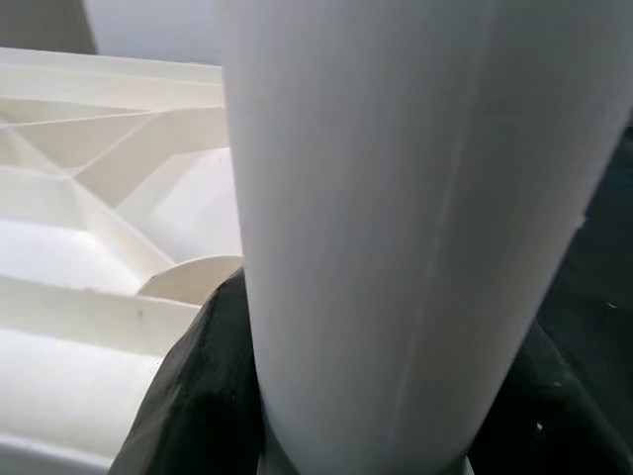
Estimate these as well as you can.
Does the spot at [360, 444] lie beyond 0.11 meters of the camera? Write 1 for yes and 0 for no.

0

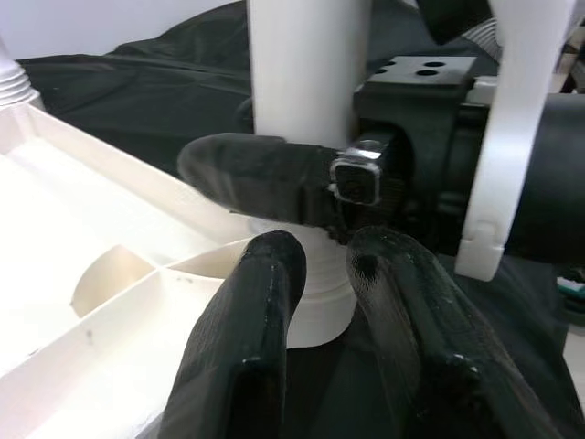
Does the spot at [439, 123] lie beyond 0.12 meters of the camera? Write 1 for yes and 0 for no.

0

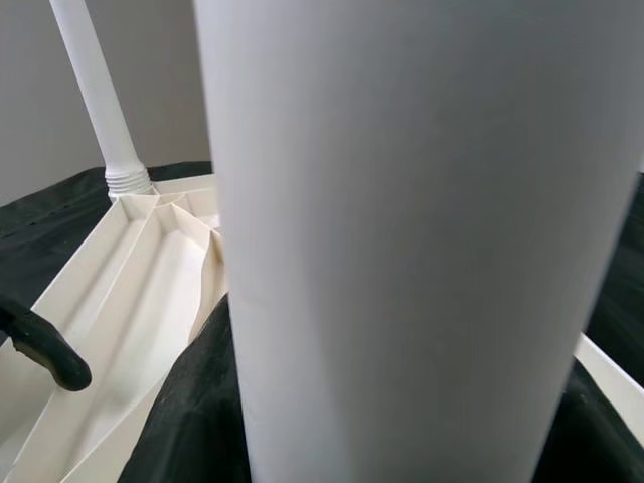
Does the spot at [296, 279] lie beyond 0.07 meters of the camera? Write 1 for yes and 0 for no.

0

